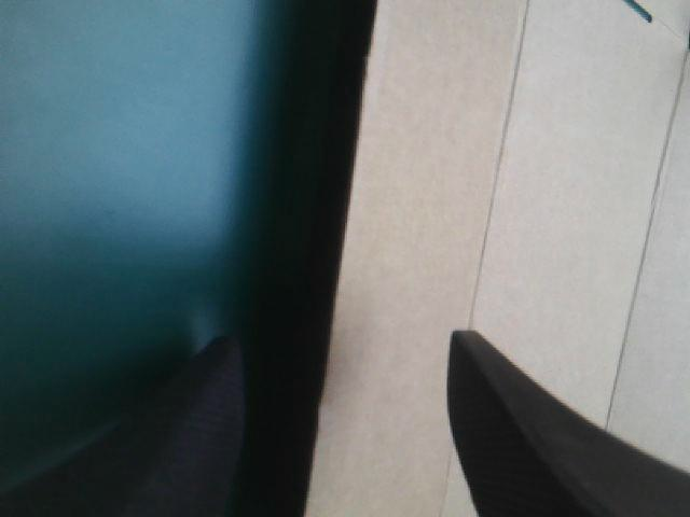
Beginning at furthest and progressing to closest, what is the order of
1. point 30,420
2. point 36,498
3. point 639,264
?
point 639,264
point 30,420
point 36,498

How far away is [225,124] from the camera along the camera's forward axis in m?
0.123

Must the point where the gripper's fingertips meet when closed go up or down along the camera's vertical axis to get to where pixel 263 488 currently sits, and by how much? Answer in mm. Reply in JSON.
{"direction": "down", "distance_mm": 36}

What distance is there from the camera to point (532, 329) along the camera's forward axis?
225mm

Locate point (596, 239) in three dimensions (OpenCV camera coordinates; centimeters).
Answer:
(12.1, 0.4, 25.4)

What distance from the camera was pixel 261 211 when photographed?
0.132m

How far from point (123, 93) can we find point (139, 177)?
0.017 meters

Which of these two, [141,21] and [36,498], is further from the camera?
[141,21]

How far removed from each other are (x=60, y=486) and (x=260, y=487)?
86 mm

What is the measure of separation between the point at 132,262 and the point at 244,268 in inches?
1.08

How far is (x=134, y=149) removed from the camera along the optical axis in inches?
4.34

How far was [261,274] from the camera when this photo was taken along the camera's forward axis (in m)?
0.134

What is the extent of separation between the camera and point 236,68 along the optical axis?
0.401 ft

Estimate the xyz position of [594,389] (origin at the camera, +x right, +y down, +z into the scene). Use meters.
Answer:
(0.131, 0.082, 0.279)

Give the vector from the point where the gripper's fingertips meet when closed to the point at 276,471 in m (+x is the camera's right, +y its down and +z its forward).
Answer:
(-0.018, 0.031, 0.020)

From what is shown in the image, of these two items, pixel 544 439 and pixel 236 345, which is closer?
pixel 544 439

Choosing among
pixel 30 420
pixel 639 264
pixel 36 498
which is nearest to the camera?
pixel 36 498

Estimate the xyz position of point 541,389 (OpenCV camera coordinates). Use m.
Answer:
(0.034, 0.027, 0.090)

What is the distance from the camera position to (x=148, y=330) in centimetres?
11.7

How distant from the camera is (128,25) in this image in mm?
105

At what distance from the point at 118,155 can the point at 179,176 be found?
13 mm

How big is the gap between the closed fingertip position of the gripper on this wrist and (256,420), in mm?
37

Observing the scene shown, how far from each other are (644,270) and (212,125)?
0.263m

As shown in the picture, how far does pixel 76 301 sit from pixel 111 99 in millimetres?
40

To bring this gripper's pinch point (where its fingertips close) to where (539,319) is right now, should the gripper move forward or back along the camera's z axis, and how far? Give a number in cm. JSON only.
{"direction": "forward", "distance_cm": 10.8}

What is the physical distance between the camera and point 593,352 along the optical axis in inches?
10.67

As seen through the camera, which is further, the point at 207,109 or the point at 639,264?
the point at 639,264
